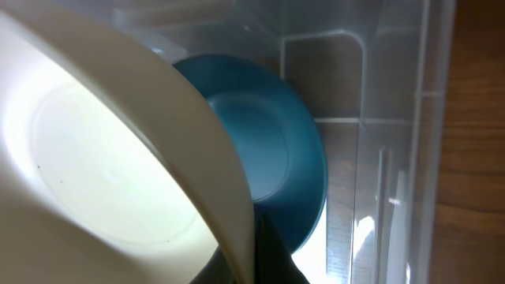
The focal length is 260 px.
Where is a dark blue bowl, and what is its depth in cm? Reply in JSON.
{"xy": [267, 119], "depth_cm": 20.4}
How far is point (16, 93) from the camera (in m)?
0.120
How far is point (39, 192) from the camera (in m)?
0.141
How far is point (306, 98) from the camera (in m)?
0.225
